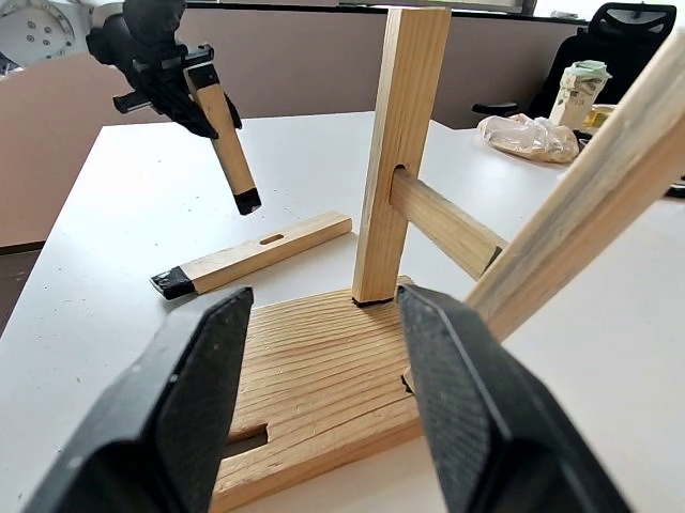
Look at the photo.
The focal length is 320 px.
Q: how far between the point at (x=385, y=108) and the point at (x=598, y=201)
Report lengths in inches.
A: 5.6 inches
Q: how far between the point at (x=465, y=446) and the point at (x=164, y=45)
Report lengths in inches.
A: 14.2 inches
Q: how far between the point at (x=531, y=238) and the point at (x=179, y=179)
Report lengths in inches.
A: 20.5 inches
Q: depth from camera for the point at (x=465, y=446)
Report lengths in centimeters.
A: 6.1 centimeters
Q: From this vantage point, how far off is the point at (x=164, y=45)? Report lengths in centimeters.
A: 28.0 centimeters
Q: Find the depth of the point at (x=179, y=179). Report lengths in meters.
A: 0.513 meters
